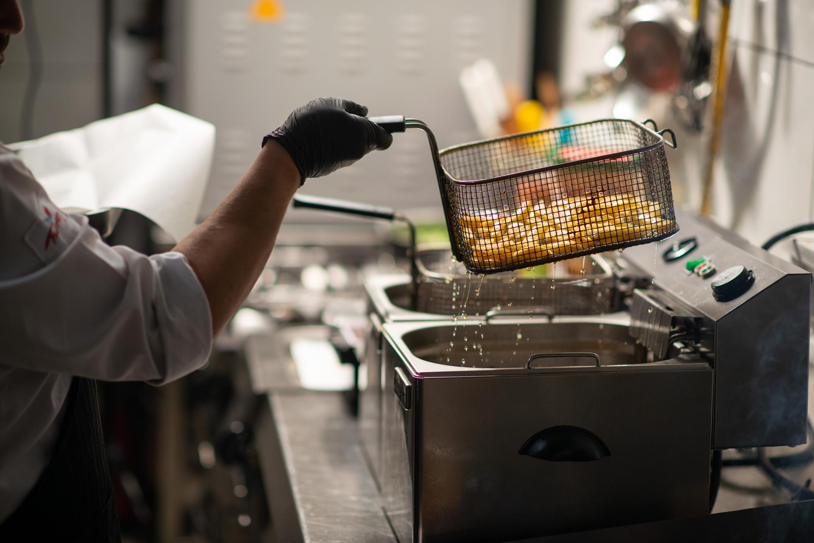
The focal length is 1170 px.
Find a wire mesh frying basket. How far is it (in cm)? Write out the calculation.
Location: (556, 194)
Endpoints: (445, 212), (668, 176)
Apparent size = sqrt((668 - 445)**2 + (212 - 176)**2) = 226 px
Actual size ~ 20.5 cm
Distance = focal length * actual size / apparent size = 1170 * 20.5 / 226 = 106.1 cm
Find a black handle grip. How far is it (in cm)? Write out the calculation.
Location: (344, 207)
Endpoints: (294, 199), (394, 214)
Apparent size = sqrt((394 - 294)**2 + (214 - 199)**2) = 101 px
Actual size ~ 11.3 cm
Distance = focal length * actual size / apparent size = 1170 * 11.3 / 101 = 130.9 cm
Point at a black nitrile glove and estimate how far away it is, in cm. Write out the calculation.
Location: (328, 135)
Endpoints: (263, 143), (391, 135)
Apparent size = sqrt((391 - 263)**2 + (143 - 135)**2) = 128 px
Actual size ~ 11.4 cm
Distance = focal length * actual size / apparent size = 1170 * 11.4 / 128 = 104.2 cm
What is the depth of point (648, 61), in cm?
156.9
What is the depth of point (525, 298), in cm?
125.4
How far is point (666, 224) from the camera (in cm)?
106.6
